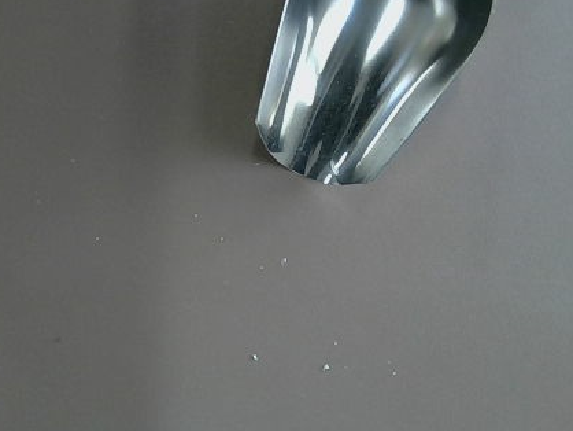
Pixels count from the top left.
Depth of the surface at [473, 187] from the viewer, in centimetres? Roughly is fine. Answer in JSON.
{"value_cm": 35}
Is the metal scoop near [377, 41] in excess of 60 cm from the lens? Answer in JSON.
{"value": false}
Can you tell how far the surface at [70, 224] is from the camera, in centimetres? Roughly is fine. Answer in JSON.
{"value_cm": 34}
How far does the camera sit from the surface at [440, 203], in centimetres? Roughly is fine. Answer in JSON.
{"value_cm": 35}
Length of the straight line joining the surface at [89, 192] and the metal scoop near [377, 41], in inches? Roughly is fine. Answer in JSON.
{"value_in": 7}
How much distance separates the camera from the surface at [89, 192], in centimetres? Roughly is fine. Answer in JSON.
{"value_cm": 34}
